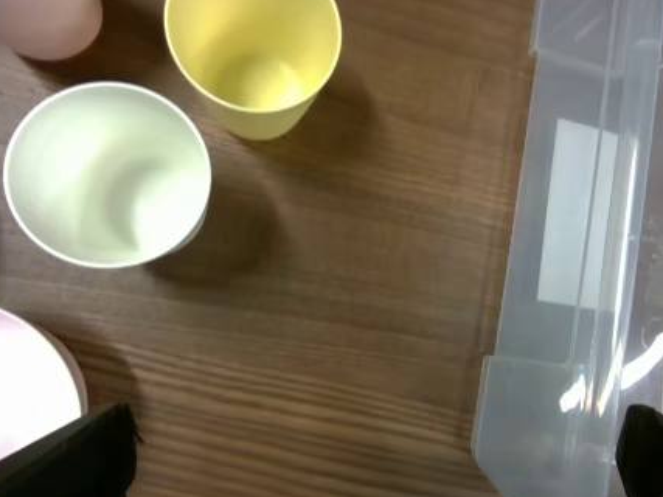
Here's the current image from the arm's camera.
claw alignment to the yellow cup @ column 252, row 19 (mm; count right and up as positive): (-68, +65)
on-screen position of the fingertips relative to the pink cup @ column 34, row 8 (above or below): below
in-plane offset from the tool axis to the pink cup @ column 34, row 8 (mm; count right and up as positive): (-151, +71)
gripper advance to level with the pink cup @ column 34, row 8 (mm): 173
